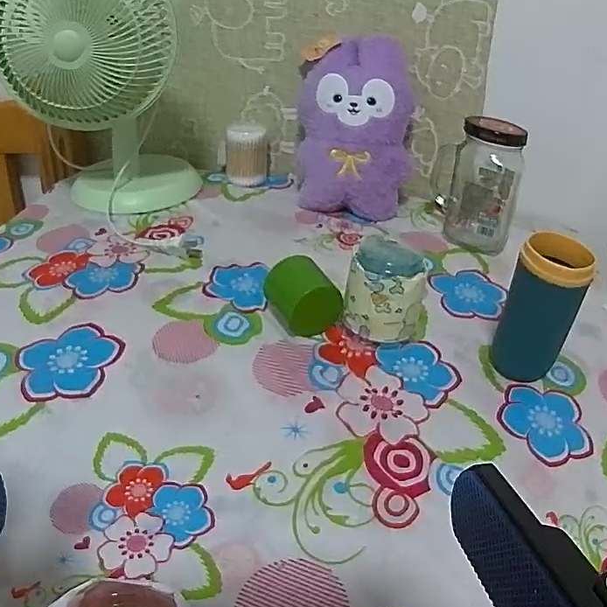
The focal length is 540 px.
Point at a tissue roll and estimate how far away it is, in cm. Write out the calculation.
Location: (385, 291)
Edge pixels: (376, 343), (395, 241)
Size in the image = sqrt((395 - 376)**2 + (343 - 241)**2) = 104 px
Actual size ~ 8.2 cm
Distance from the camera = focal length * actual size / size in the image = 540 * 8.2 / 104 = 42.6 cm
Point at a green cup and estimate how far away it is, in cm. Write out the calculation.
Location: (303, 296)
Edge pixels: (275, 263), (327, 328)
Size in the image = sqrt((327 - 275)**2 + (328 - 263)**2) = 83 px
Actual size ~ 6.7 cm
Distance from the camera = focal length * actual size / size in the image = 540 * 6.7 / 83 = 43.6 cm
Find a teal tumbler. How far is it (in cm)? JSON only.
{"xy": [542, 304], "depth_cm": 33.8}
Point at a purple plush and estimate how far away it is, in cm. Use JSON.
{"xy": [354, 129], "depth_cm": 57.0}
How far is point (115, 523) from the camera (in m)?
0.288
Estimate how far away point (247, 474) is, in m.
0.319
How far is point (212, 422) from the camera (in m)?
0.356
